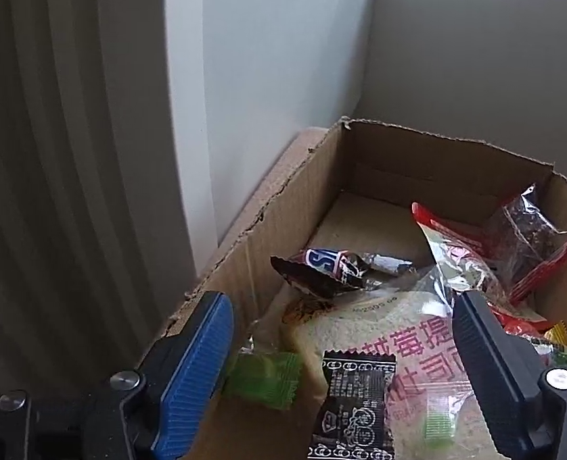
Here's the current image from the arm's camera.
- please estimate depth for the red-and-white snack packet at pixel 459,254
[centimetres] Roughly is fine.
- 21 centimetres
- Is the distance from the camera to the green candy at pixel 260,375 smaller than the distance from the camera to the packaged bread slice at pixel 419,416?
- no
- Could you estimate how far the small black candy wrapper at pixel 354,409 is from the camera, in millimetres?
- 131 millimetres
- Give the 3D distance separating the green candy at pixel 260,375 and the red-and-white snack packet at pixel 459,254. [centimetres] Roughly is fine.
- 13 centimetres
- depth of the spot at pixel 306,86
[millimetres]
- 412 millimetres
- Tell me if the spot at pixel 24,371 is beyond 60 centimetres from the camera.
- no
